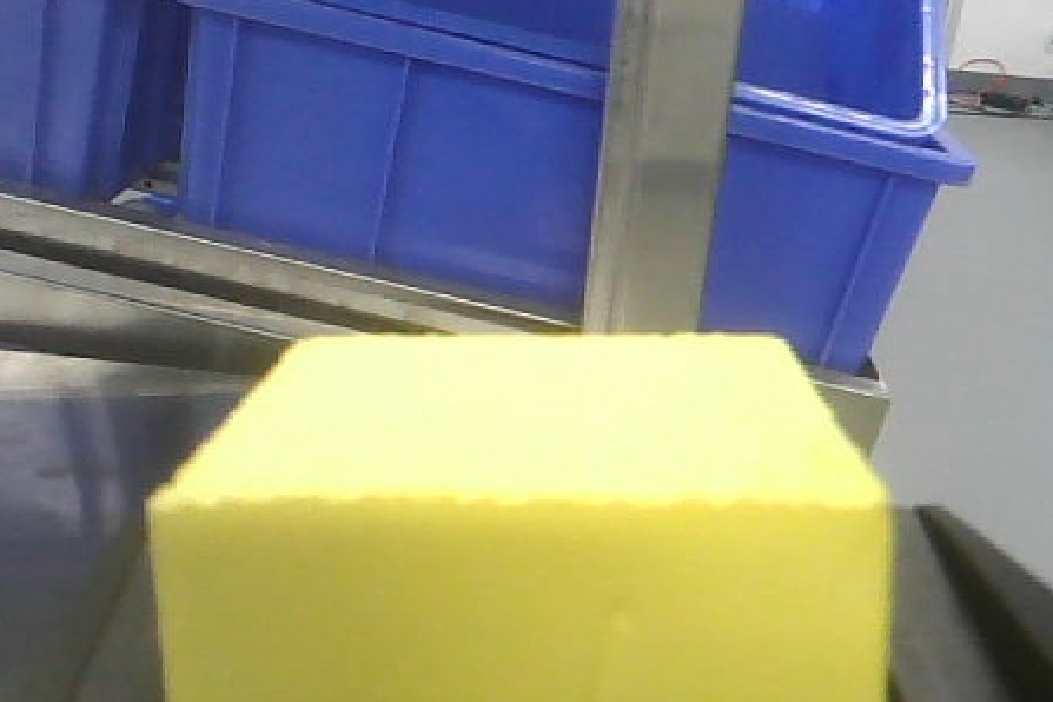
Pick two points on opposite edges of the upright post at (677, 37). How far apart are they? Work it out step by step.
Real size: about 6.2 cm
Edge pixels: (617, 31), (738, 44)
Size in pixels = sqrt((738 - 617)^2 + (44 - 31)^2) = 122 px
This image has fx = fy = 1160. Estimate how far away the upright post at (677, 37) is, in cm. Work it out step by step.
Distance = focal length * real size / size in pixels = 1160 * 6.2 / 122 = 59.0 cm
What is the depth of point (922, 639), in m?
0.090
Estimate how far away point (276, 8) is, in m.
0.662
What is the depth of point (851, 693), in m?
0.079
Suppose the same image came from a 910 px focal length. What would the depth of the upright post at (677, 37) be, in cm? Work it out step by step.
Distance = focal length * real size / size in pixels = 910 * 6.2 / 122 = 46.2 cm
